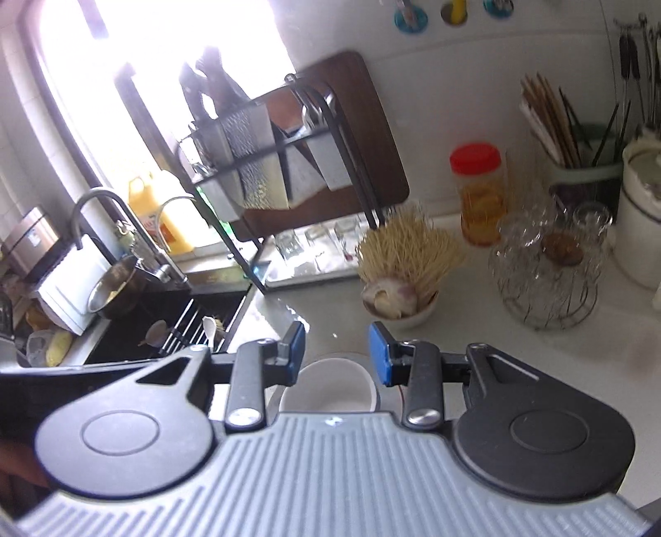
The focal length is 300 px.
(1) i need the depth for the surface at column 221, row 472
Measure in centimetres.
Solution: 3.9 cm.
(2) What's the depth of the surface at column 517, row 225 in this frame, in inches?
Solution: 13.6 in.
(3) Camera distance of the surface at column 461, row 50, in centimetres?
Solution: 39.9 cm.
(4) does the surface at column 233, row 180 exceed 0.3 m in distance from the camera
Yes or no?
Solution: Yes.
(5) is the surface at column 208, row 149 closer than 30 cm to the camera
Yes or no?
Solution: No.
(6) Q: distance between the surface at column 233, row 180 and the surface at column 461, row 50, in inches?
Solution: 18.0 in.
